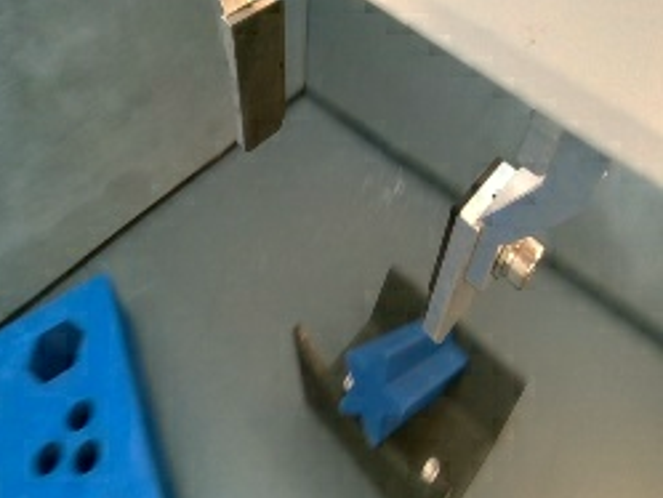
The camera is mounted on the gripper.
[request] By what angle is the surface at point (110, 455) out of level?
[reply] 1 deg.
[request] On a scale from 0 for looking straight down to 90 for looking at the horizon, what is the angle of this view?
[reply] 45 deg.
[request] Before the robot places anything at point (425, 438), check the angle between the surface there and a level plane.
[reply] 1 deg.
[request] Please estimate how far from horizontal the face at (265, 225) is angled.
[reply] 0 deg.
